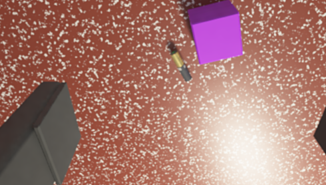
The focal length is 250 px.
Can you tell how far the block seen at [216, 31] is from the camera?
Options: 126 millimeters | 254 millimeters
254 millimeters
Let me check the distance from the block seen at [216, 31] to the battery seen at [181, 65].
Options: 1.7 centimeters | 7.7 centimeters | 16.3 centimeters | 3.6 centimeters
7.7 centimeters
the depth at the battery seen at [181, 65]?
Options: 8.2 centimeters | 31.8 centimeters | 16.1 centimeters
31.8 centimeters
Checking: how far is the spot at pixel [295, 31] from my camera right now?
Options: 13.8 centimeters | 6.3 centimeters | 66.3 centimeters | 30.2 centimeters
30.2 centimeters
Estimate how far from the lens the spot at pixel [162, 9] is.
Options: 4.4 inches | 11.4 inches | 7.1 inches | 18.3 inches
11.4 inches
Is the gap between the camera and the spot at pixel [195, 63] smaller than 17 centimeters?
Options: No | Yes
No
